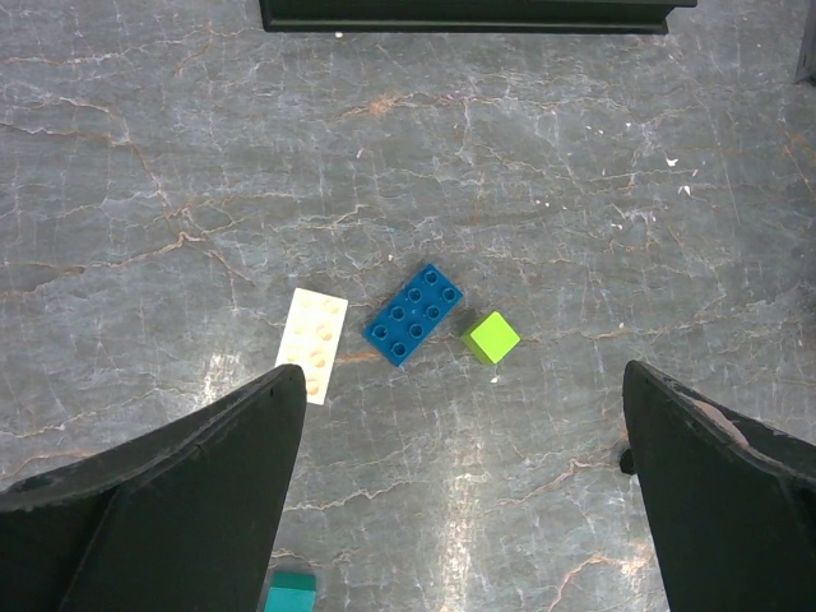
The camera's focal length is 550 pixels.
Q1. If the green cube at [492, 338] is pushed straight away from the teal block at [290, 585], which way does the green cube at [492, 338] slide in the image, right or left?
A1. Right

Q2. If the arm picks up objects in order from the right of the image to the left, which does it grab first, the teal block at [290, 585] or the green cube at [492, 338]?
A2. The green cube

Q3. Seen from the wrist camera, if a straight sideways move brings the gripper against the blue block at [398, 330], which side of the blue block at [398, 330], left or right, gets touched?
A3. Right

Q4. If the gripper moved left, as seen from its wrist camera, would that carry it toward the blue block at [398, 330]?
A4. Yes

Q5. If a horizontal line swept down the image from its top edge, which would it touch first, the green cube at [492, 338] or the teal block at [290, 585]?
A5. The green cube

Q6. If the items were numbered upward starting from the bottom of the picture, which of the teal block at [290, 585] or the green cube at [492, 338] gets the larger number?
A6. The green cube

